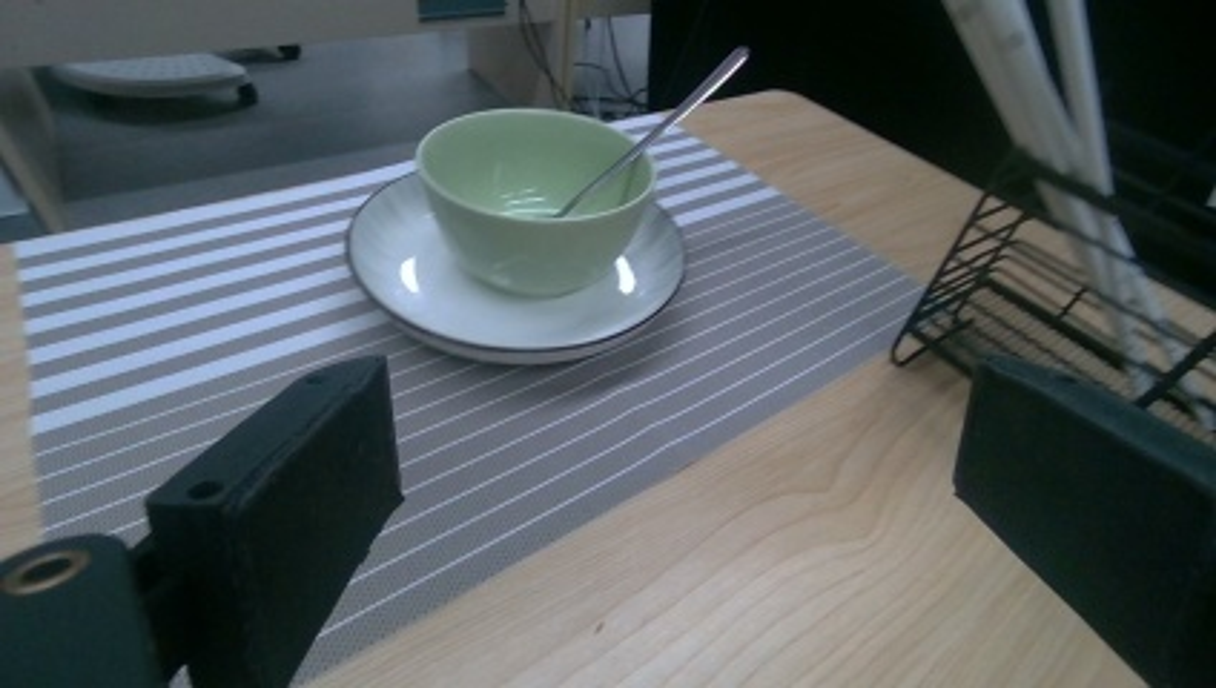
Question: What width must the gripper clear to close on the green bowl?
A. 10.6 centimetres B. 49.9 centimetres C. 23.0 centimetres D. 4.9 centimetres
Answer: A. 10.6 centimetres

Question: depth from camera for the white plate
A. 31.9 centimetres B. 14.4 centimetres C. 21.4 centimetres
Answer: A. 31.9 centimetres

